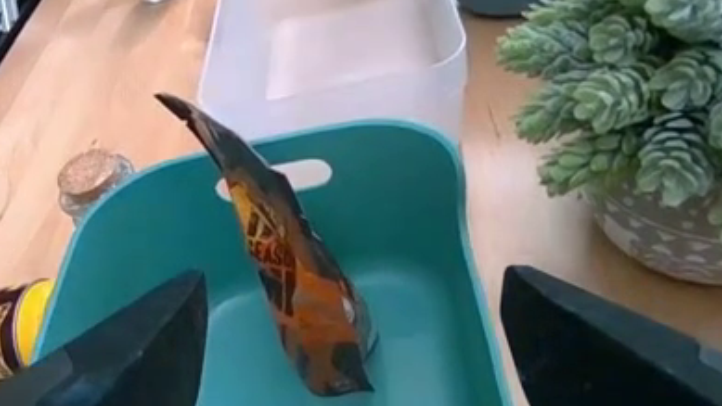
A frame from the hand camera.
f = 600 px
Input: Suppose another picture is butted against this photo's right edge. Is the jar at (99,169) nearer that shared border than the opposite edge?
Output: No.
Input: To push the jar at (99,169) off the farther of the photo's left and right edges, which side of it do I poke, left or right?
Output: Left.
